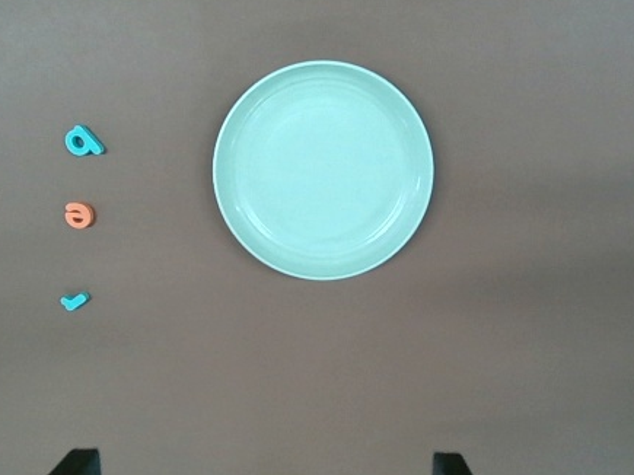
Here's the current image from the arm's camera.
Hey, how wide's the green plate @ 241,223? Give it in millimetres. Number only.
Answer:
198
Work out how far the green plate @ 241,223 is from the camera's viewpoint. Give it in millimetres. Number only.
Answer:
533
